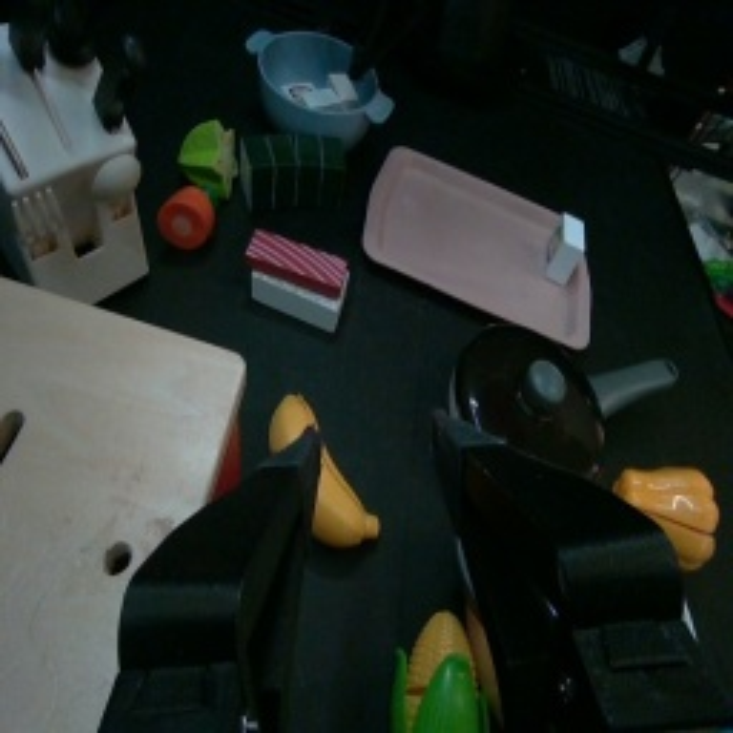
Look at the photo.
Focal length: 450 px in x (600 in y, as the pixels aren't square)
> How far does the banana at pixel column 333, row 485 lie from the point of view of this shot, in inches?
Looks like 10.5 inches.
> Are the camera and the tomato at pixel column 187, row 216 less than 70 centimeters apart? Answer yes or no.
yes
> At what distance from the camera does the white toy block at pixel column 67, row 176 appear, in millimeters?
I'd say 257 millimeters.
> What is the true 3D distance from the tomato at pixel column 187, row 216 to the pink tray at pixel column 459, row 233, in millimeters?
Estimated: 253 millimeters.
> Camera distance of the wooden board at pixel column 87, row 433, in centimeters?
18.7 centimeters.
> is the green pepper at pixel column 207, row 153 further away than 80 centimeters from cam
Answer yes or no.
no
